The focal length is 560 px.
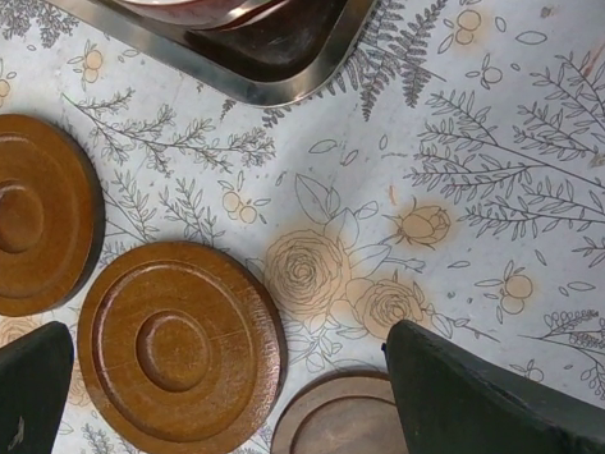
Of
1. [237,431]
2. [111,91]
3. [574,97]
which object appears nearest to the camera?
[574,97]

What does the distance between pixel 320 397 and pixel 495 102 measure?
0.144 metres

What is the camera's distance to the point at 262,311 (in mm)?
250

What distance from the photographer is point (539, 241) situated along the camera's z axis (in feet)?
0.766

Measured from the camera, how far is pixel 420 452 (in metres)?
0.126

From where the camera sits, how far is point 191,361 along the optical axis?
0.867 feet

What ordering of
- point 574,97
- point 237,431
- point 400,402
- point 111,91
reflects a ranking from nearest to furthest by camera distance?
1. point 400,402
2. point 574,97
3. point 237,431
4. point 111,91

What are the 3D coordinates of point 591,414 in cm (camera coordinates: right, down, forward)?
(4.4, 2.9, 8.8)

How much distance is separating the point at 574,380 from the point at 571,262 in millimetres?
47

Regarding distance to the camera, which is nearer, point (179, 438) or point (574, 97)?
point (574, 97)

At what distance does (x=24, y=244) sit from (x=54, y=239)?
0.022m

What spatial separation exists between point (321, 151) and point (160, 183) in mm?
82

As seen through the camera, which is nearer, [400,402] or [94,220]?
[400,402]

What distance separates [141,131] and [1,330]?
0.472 ft

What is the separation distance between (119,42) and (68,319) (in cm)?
14.8

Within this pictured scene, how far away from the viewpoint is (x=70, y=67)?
282 mm

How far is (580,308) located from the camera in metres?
0.230

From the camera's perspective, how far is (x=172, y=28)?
263 millimetres

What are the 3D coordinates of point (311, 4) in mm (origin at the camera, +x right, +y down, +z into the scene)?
(3, -97, 251)

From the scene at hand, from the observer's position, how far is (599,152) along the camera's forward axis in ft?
0.748

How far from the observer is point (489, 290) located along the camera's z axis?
9.37 inches

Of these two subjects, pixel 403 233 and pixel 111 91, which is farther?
pixel 111 91

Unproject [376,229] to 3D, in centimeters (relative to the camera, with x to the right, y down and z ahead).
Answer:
(3.1, 0.1, 24.8)
